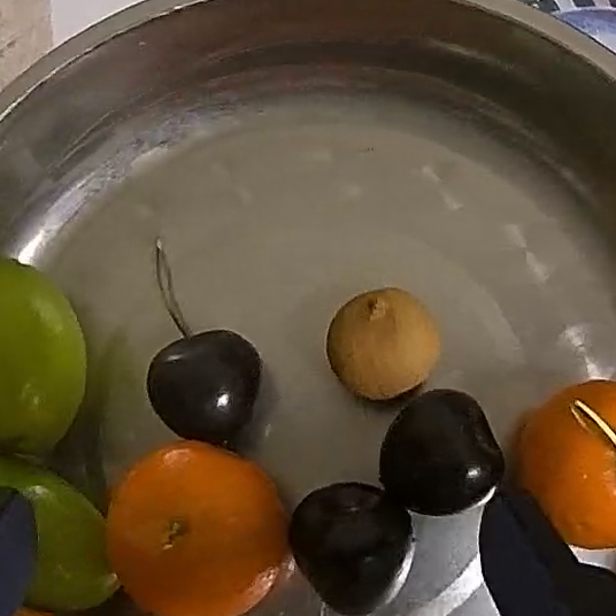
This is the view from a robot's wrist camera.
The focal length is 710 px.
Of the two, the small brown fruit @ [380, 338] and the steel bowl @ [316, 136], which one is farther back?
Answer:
The steel bowl
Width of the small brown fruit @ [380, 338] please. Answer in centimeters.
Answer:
2.5 centimeters
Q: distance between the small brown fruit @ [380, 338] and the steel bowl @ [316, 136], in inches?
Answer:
2.7 inches
